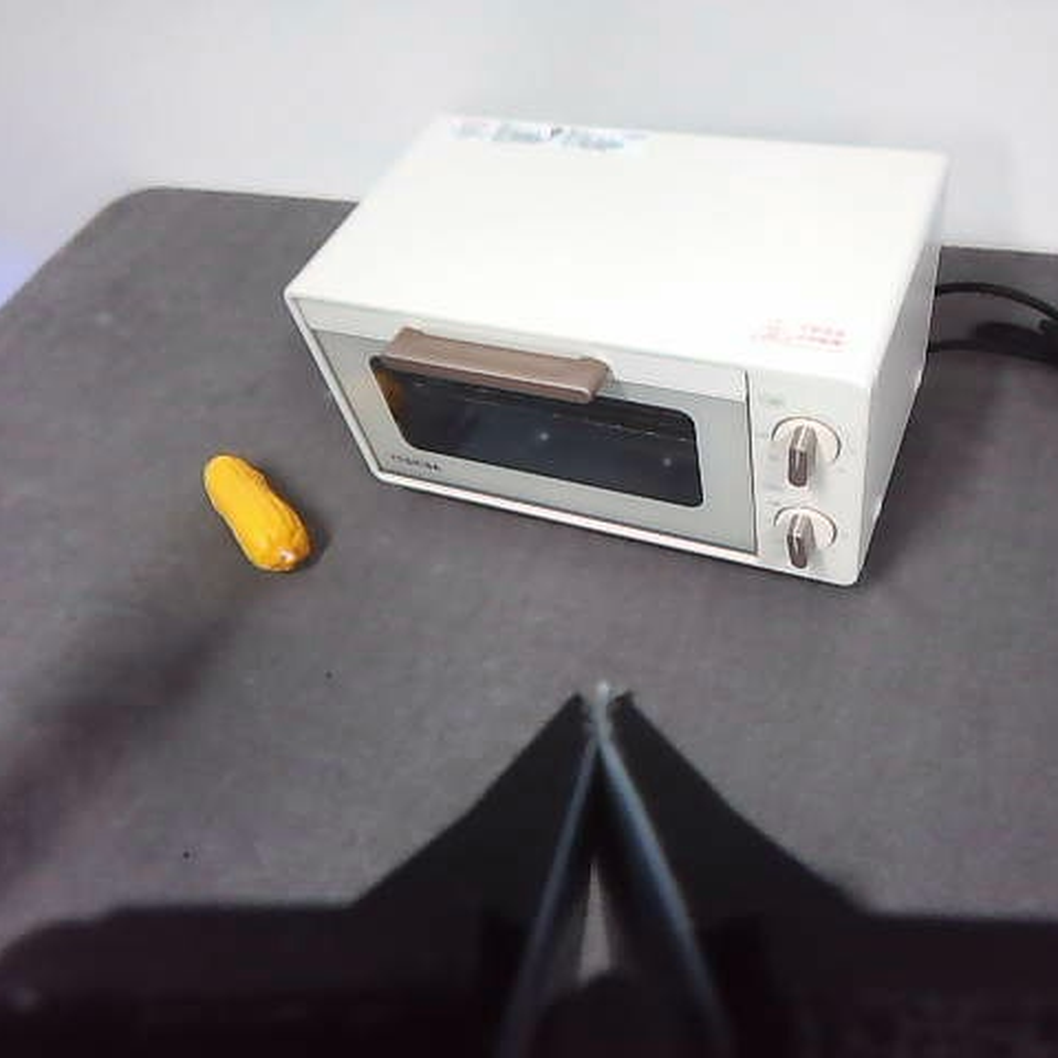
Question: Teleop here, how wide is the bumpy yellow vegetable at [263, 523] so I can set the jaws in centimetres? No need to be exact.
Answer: 4

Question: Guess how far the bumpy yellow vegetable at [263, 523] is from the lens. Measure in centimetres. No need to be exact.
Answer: 71

